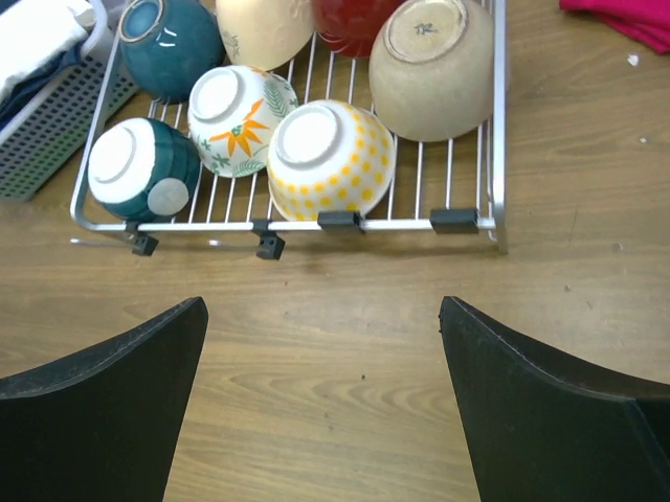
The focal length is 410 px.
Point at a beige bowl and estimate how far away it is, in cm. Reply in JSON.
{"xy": [264, 31], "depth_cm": 39.8}
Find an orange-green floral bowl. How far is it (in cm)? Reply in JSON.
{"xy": [238, 104], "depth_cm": 36.9}
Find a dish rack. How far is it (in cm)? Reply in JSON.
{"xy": [447, 185], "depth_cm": 37.3}
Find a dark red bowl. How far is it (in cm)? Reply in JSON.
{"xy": [350, 25], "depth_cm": 36.8}
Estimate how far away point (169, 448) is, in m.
0.12
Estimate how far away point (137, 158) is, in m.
0.39
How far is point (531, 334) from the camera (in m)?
0.32
